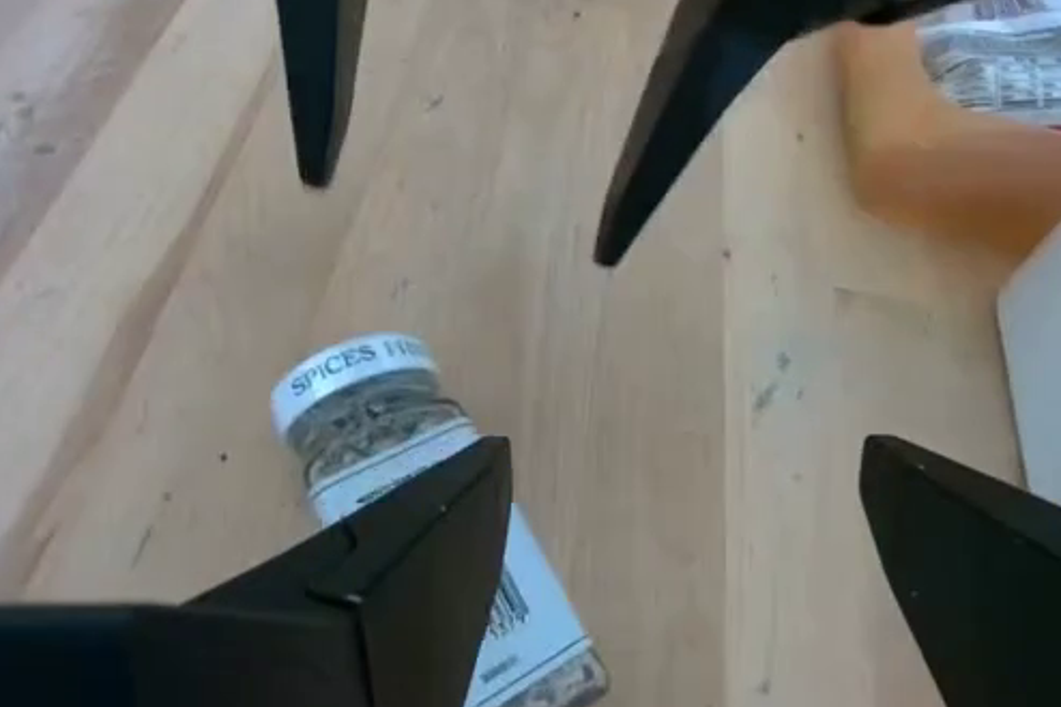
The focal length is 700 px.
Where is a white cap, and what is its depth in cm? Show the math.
Pixel: (379, 353)
Endpoints: (271, 405), (422, 343)
Apparent span = √((422 - 271)² + (405 - 343)²) = 163 px
Physical span ≈ 4.1 cm
Distance from the camera = focal length × physical span / apparent span = 700 × 4.1 / 163 = 17.6 cm
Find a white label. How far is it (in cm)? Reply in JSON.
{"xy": [535, 637], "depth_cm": 15.4}
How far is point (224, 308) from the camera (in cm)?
22.4
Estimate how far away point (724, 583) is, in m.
0.213
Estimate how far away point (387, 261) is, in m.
0.245
